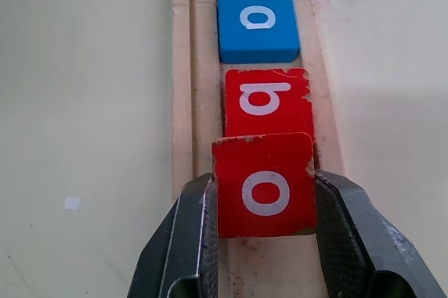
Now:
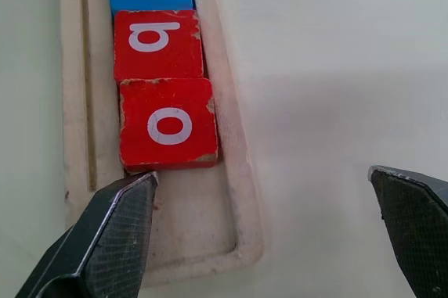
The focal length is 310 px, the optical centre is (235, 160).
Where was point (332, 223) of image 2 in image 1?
hidden
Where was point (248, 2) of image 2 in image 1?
[352, 42]
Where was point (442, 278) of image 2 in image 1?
on the gripper
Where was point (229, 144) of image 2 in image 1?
hidden
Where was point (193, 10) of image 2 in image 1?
[297, 50]
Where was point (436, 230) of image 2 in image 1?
on the gripper
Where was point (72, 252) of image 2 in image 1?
on the gripper
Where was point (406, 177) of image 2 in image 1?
on the gripper
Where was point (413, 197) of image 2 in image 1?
on the gripper
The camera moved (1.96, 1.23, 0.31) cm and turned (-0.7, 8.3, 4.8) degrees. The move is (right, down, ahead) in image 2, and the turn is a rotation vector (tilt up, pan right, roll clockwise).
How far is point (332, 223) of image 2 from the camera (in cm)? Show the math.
Same point in image 1: hidden, so can't triangulate
Depth ≈ 10.1 cm
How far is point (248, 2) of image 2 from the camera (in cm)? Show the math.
Same point in image 1: (352, 42)
Lens distortion: small
Without the rotation = (352, 42) rotated by (0.7, -8.3, -4.8) degrees = (294, 35)
Shift in x = 294 − 248 = 46 px
Pixels from centre = 294 − 235 = 59 px
Depth = (focal length × move right − pixels from centre × move ahead) ÷ shift = (310 × 1.96 − 59 × 0.31) ÷ 46 = (607.6 − 18.29) ÷ 46 = 589.31 ÷ 46 = 12.8 cm
